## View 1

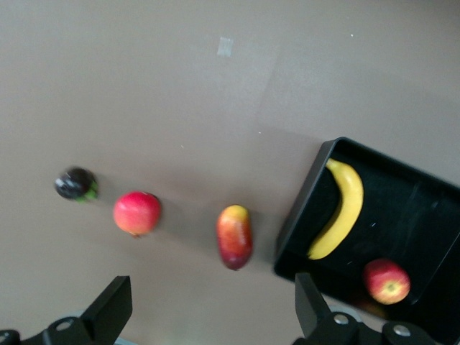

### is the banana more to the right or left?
right

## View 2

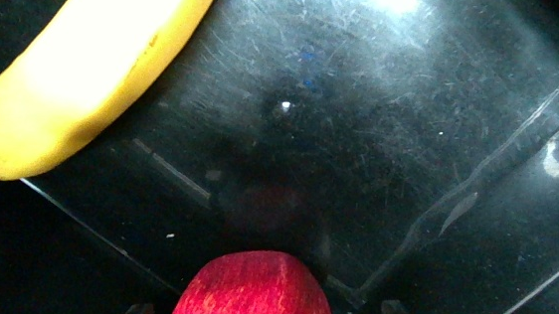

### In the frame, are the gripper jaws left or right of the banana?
right

